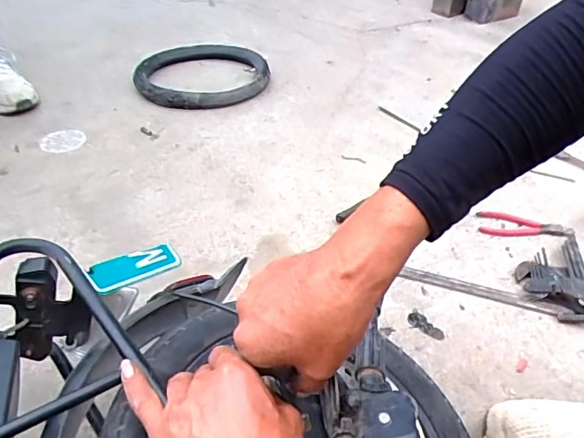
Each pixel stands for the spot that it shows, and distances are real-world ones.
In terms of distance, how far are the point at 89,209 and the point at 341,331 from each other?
0.61m

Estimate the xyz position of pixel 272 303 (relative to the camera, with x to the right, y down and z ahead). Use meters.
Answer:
(-0.013, 0.055, 0.315)

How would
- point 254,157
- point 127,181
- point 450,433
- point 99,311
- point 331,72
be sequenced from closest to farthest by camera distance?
point 99,311, point 450,433, point 127,181, point 254,157, point 331,72

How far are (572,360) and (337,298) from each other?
48.9 cm

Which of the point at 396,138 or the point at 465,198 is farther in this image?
the point at 396,138

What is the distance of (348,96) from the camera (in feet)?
3.85

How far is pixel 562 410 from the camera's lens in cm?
51.8

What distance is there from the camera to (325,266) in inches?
11.92

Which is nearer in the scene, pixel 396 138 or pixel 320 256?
pixel 320 256

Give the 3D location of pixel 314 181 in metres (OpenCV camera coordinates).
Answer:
(0.041, -0.069, 0.891)

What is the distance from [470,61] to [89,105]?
3.474 feet

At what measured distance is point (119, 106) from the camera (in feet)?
3.35

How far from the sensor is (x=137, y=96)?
41.28 inches

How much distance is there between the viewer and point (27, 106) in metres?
0.97

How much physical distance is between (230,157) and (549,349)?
613mm

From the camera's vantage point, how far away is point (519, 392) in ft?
1.94

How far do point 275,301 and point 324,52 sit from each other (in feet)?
3.81

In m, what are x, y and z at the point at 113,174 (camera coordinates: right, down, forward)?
(-0.317, -0.079, 0.862)

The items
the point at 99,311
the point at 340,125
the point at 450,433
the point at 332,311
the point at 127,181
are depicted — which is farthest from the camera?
the point at 340,125

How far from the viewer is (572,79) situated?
0.28 meters

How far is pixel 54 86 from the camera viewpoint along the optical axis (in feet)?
3.35

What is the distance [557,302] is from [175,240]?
562 mm

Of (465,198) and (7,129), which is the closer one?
(465,198)
